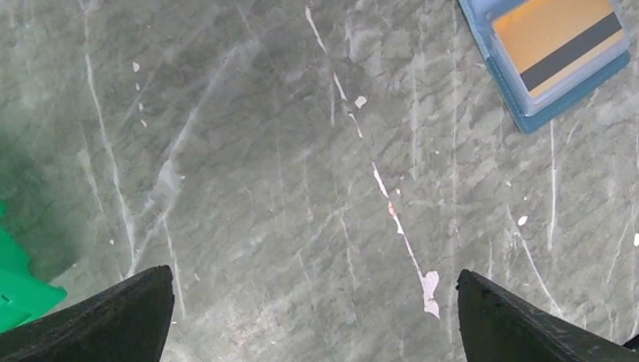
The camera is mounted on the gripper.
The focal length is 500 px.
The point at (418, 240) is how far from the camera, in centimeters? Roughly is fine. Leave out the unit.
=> 32
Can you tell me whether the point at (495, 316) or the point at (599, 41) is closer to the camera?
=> point at (495, 316)
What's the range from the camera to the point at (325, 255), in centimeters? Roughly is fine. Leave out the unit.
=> 30
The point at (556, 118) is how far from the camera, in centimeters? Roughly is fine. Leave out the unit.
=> 34
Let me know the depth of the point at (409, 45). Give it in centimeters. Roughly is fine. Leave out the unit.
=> 31
